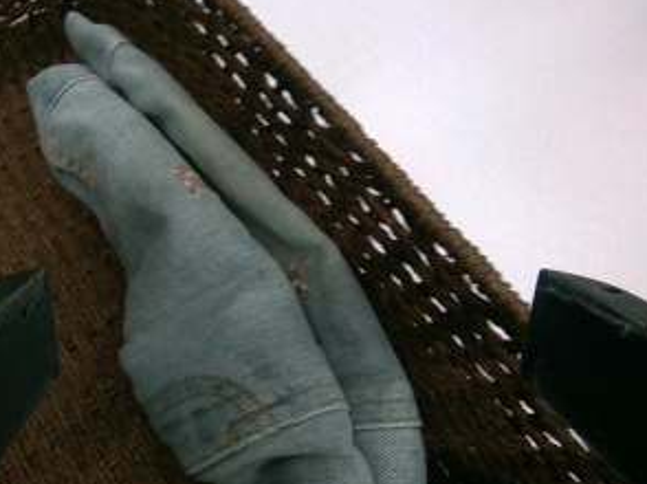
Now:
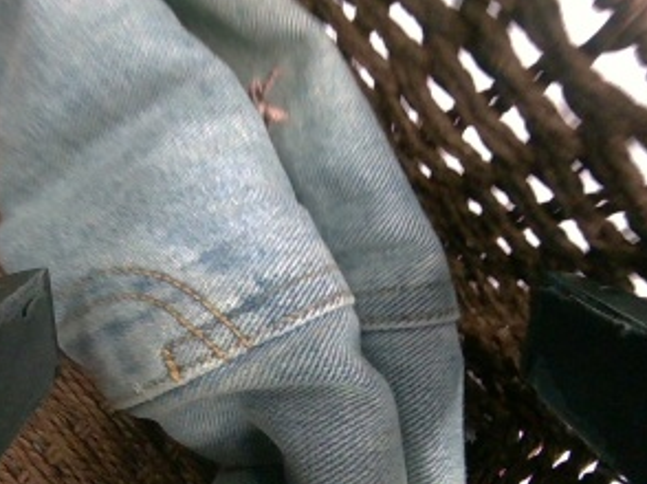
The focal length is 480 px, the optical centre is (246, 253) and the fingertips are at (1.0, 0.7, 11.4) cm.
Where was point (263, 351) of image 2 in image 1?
[287, 431]
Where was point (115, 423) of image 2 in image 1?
out of view
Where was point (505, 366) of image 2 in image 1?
[481, 481]
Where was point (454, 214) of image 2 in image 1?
[421, 357]
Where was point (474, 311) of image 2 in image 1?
[449, 431]
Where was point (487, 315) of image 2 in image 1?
[458, 434]
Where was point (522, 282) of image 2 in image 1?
[469, 406]
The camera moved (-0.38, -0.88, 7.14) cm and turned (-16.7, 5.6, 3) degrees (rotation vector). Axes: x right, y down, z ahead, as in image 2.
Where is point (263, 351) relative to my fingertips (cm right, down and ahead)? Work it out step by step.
In image 1: (287, 431)
Lens distortion: small
With the camera's turn undone = (287, 431) rotated by (16.7, -5.6, -3) degrees = (244, 282)
Disparity in y = 282 - 351 = -69 px
Pixels from centre = 282 - 253 = 29 px
Depth = (focal length * move down - pixels from centre * move ahead) / disparity = (480 * (-0.88) - 29 * 7.14) / (-69) = (-422.4 - 207.06) / (-69) = -629.46 / (-69) = 9.1 cm
Right of the camera = (x - centre x) * depth / focal length = (263 - 246) * 9.1 / 480 = 0.3 cm
Down from the camera = (y - centre y) * depth / focal length = (351 - 253) * 9.1 / 480 = 1.9 cm
Offset = (right, down, depth) - fingertips = (0.3, 1.9, 9.1) - (1.0, 0.7, 11.4) = (-0.7, 1.2, -2.3) cm
Would the fingertips close on that exact spot? yes
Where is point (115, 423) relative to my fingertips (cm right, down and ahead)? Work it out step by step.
In image 1: out of view, so can't triangulate
Depth by eye: about 15.9 cm
Right of the camera = (x - centre x) * depth / focal length = (115 - 246) * 15.9 / 480 = -4.3 cm
Down from the camera = (y - centre y) * depth / focal length = (423 - 253) * 15.9 / 480 = 5.6 cm
Offset = (right, down, depth) - fingertips = (-4.3, 5.6, 15.9) - (1.0, 0.7, 11.4) = (-5.3, 4.9, 4.5) cm
Would the fingertips close on that exact spot? no
